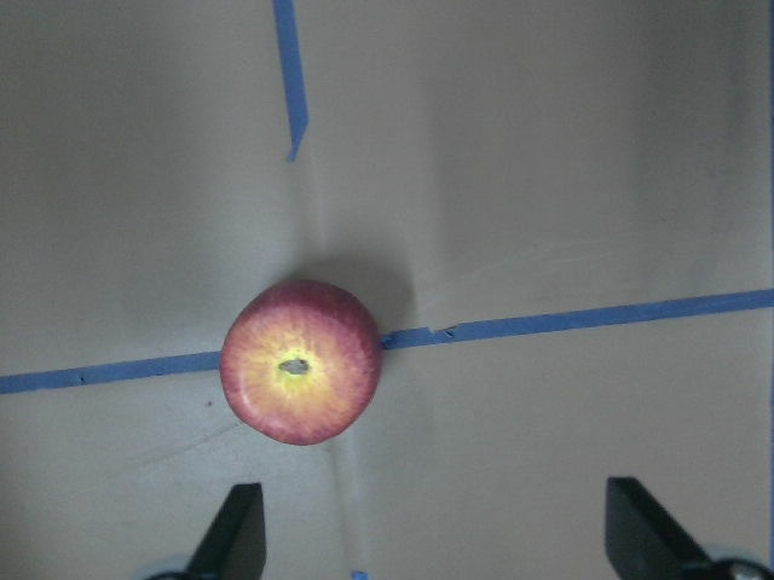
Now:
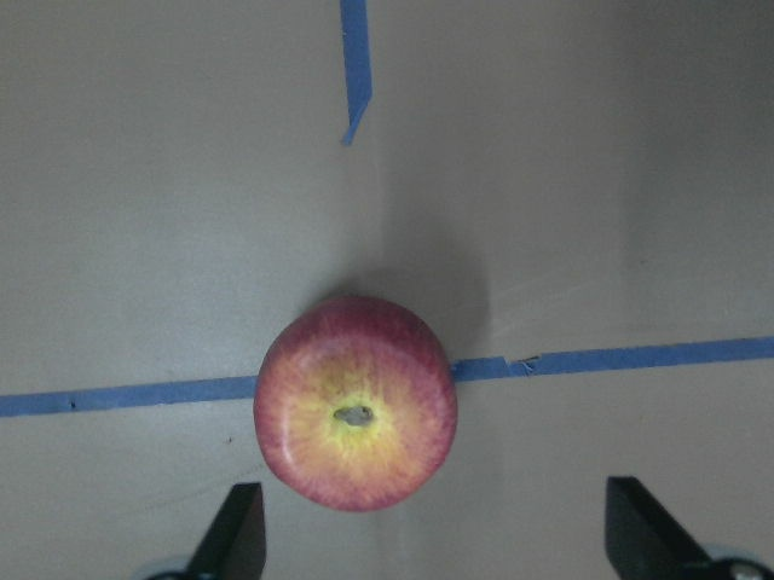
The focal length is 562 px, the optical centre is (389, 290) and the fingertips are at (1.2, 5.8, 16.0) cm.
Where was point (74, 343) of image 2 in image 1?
[81, 329]
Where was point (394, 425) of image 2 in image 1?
[325, 373]
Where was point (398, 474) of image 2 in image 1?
[330, 410]
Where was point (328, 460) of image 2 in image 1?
[275, 401]
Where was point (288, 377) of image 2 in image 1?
[242, 338]
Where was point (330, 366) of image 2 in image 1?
[273, 329]
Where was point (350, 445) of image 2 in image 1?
[291, 389]
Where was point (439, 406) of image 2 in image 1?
[359, 357]
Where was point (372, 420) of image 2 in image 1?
[308, 369]
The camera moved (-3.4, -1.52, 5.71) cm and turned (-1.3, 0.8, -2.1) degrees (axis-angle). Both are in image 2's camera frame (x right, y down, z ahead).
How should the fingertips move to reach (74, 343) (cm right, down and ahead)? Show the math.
Same point in image 1: (81, 329)
Lens distortion: small
Corrected for the turn = (81, 329) rotated by (1.3, -0.8, 2.1) degrees = (70, 305)
Parallax in y = 305 - 343 = -38 px
Pixels from centre = 305 - 290 = 15 px
Depth = (focal length × move down - pixels from centre × move ahead) / parallax = (562 × (-1.52) - 15 × 5.71) / (-38) = (-854.24 - 85.65) / (-38) = -939.89 / (-38) = 24.7 cm
Right of the camera = (x - centre x) × depth / focal length = (74 - 389) × 24.7 / 562 = -13.8 cm
Down from the camera = (y - centre y) × depth / focal length = (343 - 290) × 24.7 / 562 = 2.3 cm
Offset = (right, down, depth) - fingertips = (-13.8, 2.3, 24.7) - (1.2, 5.8, 16.0) = (-15.0, -3.5, 8.7) cm
If I closed now, would that point be between the fingertips? no
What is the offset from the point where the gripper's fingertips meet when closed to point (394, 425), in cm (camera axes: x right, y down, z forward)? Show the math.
Same point in image 1: (325, 373)
Lens distortion: small
Corrected for the turn = (325, 373) rotated by (1.3, -0.8, 2.1) degrees = (314, 358)
Parallax in x = 314 - 394 = -80 px
Pixels from centre = 314 - 389 = -75 px
Depth = (focal length × move right - pixels from centre × move ahead) / parallax = (562 × (-3.4) - (-75) × 5.71) / (-80) = (-1910.8 - (-428.25)) / (-80) = -1482.55 / (-80) = 18.5 cm
Right of the camera = (x - centre x) × depth / focal length = (394 - 389) × 18.5 / 562 = 0.2 cm
Down from the camera = (y - centre y) × depth / focal length = (425 - 290) × 18.5 / 562 = 4.4 cm
Offset = (right, down, depth) - fingertips = (0.2, 4.4, 18.5) - (1.2, 5.8, 16.0) = (-1.0, -1.4, 2.5) cm
If I closed now, would that point be between the fingertips? no
